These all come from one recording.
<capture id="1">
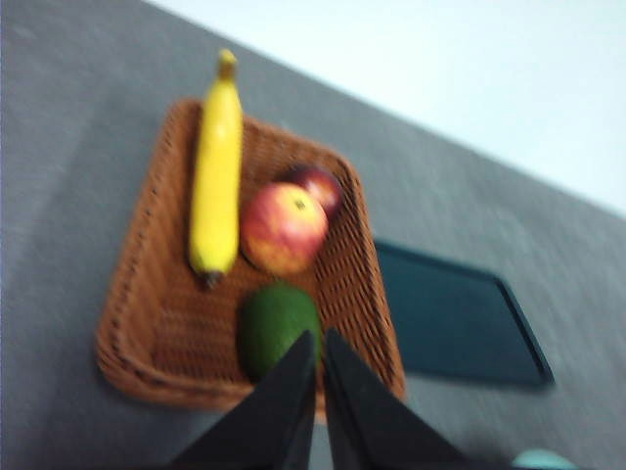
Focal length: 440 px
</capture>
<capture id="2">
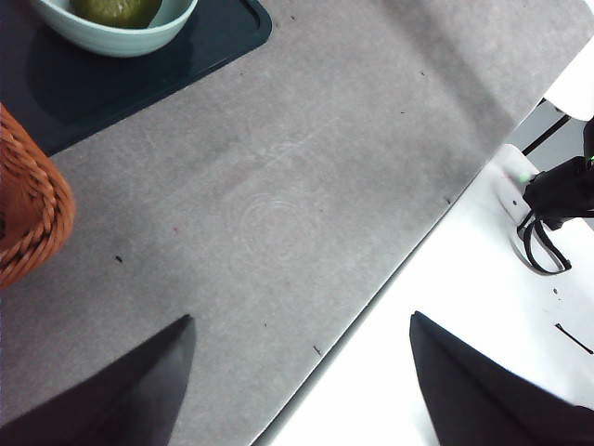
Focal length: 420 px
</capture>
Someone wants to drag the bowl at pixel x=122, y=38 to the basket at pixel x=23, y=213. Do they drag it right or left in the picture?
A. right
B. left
B. left
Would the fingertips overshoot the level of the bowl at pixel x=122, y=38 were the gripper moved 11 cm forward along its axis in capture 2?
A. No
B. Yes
A. No
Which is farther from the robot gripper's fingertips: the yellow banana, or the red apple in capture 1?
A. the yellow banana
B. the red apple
A. the yellow banana
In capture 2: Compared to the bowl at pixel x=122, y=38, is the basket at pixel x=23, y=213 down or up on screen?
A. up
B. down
B. down
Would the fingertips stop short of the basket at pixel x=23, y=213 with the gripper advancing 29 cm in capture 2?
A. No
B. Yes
A. No
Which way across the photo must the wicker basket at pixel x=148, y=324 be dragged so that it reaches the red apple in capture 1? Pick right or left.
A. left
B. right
B. right
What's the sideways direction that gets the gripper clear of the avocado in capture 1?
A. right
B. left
A. right
